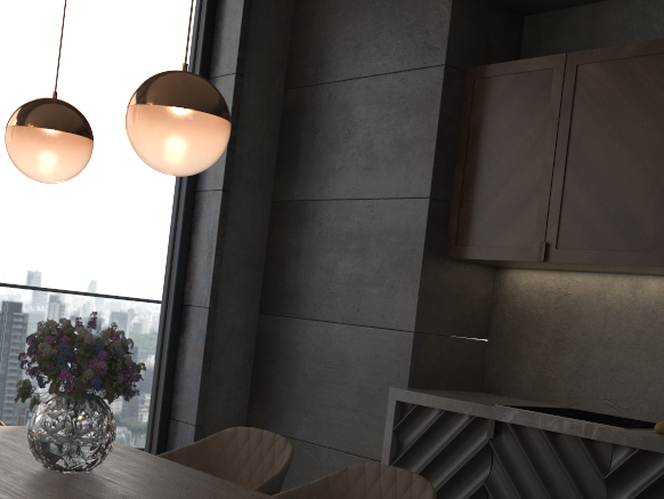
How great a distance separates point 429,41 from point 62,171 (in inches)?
88.8

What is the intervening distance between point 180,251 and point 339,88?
1.18 m

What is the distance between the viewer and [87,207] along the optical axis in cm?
504

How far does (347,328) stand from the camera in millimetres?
4801

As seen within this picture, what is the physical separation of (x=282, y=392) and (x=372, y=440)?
28.8 inches

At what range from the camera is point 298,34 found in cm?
542

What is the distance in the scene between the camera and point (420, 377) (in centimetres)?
448

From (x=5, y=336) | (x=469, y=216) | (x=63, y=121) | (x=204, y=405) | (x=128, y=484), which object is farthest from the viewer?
(x=204, y=405)

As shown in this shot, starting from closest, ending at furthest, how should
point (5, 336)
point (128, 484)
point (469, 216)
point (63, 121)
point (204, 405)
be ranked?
1. point (128, 484)
2. point (63, 121)
3. point (469, 216)
4. point (5, 336)
5. point (204, 405)

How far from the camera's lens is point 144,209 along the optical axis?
5.24 m

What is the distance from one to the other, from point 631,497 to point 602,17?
219cm

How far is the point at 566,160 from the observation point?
4102mm

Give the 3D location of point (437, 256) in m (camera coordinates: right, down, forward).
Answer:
(0.48, 0.03, 4.53)

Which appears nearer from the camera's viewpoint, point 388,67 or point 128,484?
point 128,484

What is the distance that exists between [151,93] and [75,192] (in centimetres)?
287

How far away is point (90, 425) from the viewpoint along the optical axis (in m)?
2.49

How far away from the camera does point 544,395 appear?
14.6ft

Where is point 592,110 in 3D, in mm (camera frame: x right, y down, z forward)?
(1044, -556, 4037)

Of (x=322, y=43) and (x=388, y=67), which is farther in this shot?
(x=322, y=43)

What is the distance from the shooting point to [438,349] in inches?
179

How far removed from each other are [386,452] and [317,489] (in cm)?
150

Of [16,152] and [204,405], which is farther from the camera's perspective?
[204,405]

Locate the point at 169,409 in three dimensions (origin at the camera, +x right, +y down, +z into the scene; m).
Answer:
(-0.85, 0.84, 5.30)
